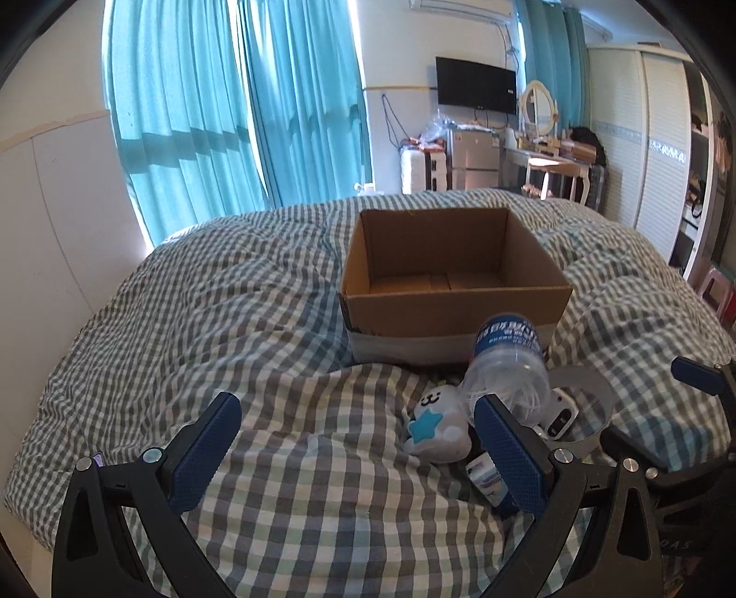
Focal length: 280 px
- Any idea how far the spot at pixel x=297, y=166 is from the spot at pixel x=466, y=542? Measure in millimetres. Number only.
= 2519
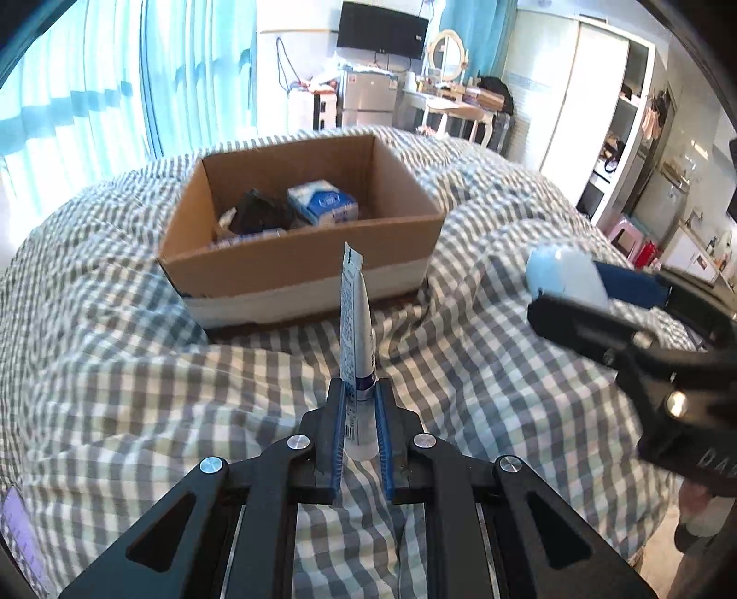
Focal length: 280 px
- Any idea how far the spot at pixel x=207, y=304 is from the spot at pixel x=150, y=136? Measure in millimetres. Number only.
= 2320
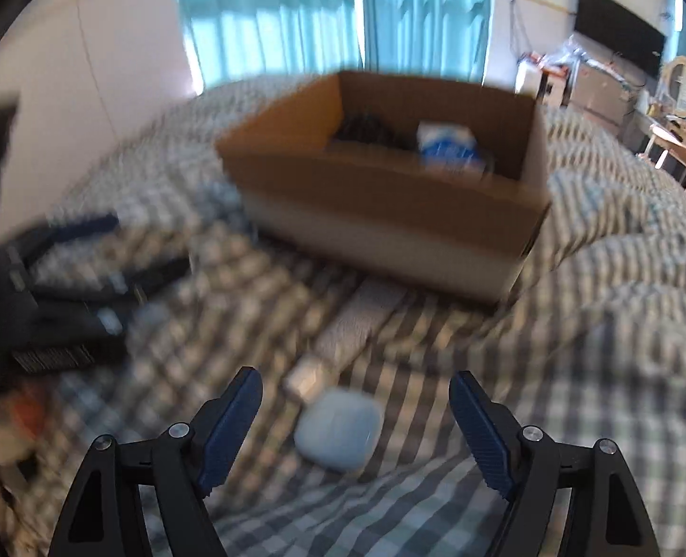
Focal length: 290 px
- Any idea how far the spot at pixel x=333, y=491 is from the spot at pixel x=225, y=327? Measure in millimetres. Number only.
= 116
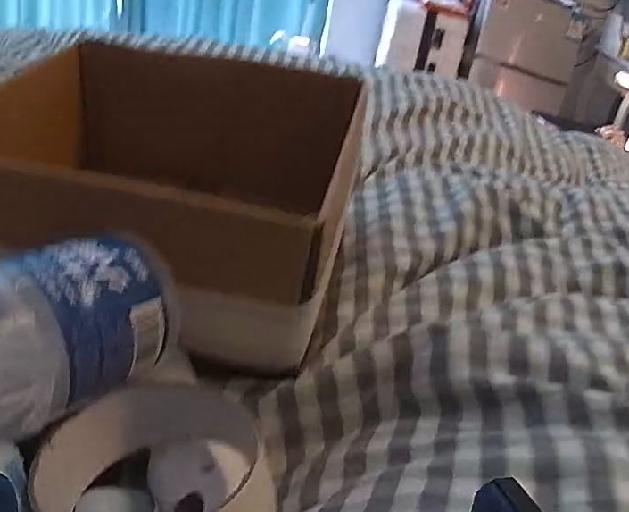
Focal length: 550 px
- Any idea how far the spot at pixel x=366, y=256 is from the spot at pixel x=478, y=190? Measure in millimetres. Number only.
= 122
